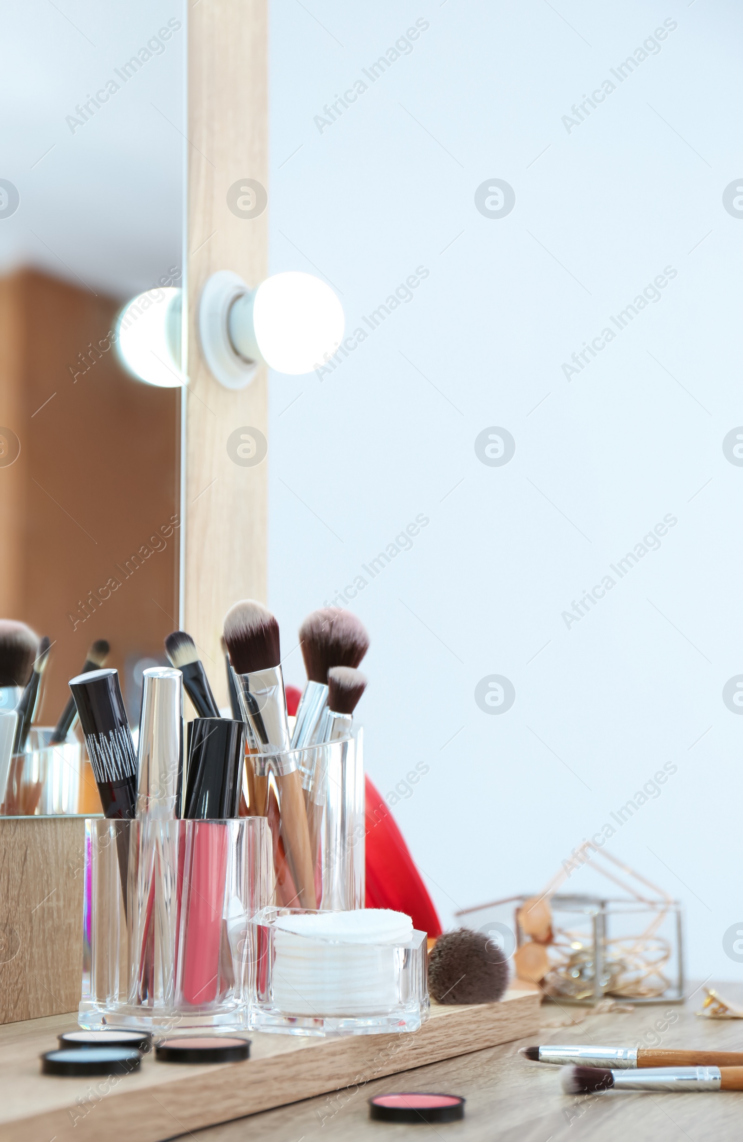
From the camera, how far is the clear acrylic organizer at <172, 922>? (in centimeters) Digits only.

63.8

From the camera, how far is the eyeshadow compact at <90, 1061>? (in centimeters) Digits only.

56.4

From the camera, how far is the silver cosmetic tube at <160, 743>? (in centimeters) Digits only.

64.5

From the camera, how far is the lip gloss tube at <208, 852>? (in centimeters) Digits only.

64.6

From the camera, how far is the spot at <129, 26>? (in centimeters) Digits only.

88.6

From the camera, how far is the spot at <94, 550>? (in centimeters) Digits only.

83.3

